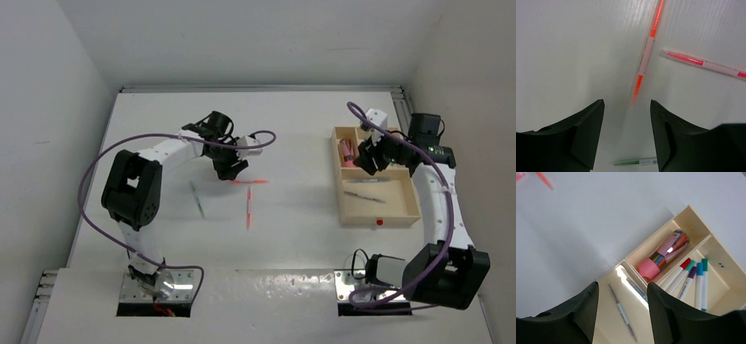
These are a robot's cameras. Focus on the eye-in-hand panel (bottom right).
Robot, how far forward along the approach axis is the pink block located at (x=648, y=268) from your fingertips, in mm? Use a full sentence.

The remaining forward travel before the fingers are even with the pink block located at (x=648, y=268) is 111 millimetres.

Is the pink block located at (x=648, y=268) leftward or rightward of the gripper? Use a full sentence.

The pink block located at (x=648, y=268) lies to the gripper's right.

